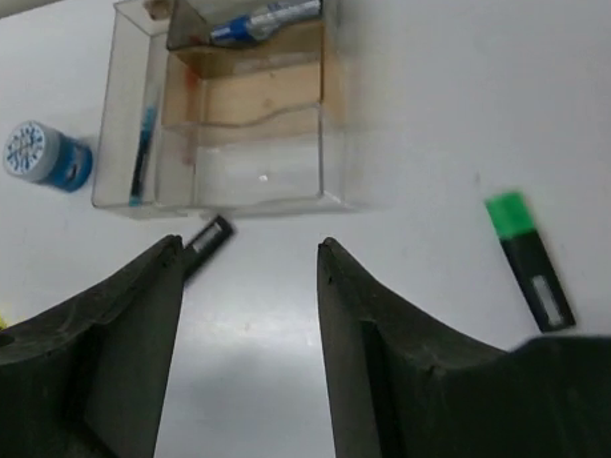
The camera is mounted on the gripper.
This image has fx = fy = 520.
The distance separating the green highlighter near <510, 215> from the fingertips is 30.4 cm.
